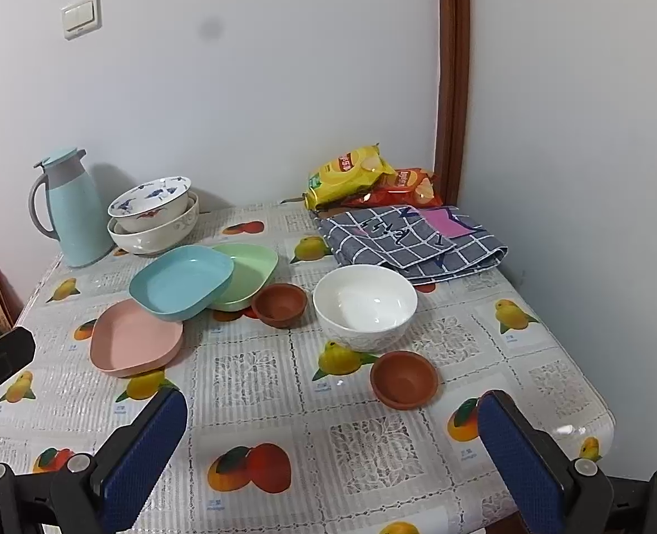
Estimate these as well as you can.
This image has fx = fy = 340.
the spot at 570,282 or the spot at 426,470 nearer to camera the spot at 426,470
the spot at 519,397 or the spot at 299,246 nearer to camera the spot at 519,397
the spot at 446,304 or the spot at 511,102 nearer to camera the spot at 446,304
